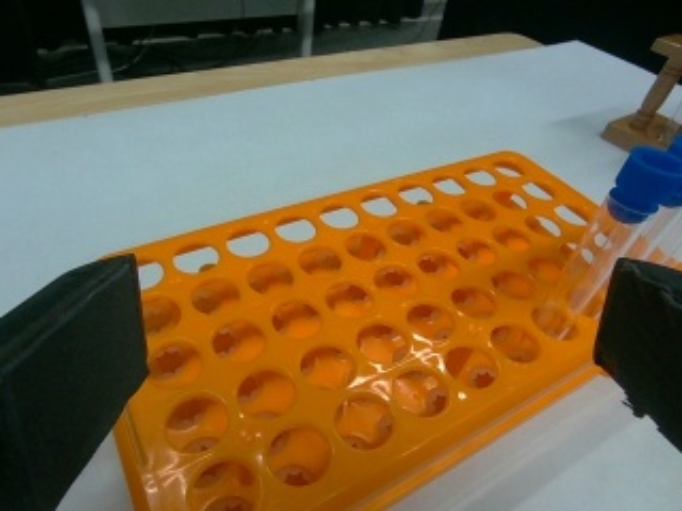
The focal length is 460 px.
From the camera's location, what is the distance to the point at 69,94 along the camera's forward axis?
15.90 inches

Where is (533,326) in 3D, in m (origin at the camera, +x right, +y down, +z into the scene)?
(0.074, 0.027, 0.180)

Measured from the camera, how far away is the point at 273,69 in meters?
0.495

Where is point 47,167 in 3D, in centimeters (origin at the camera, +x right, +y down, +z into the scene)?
(-19.2, -5.8, 29.5)

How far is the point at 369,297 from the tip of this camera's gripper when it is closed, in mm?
70

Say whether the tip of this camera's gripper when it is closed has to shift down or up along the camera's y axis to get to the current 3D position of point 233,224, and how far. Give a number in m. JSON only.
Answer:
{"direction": "up", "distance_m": 0.021}

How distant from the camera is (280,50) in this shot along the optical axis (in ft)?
6.787

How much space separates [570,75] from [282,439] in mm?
534

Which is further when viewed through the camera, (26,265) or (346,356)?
(26,265)

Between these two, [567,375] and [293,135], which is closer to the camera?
[567,375]

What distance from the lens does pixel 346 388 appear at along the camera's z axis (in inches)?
5.98

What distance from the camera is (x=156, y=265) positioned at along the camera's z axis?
0.197 m

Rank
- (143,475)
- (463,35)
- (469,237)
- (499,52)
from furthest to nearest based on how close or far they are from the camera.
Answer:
(463,35) → (499,52) → (469,237) → (143,475)

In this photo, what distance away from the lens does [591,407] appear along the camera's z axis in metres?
0.214

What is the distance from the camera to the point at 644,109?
0.394m

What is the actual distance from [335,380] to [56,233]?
0.191m

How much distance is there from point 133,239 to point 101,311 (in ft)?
0.662

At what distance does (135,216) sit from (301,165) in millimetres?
119

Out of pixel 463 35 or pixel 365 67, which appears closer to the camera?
pixel 365 67

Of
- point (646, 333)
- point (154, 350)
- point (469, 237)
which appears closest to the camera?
point (646, 333)

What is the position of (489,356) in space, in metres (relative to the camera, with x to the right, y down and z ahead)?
(0.053, 0.036, 0.168)

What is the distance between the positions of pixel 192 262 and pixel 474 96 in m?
0.345

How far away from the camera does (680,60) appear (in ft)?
1.156

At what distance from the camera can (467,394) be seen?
155mm

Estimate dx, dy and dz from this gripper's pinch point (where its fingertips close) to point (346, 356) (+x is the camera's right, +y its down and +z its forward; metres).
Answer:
(-0.004, 0.028, 0.049)

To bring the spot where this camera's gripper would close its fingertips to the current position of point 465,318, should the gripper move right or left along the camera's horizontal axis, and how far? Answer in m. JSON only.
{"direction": "right", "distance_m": 0.042}
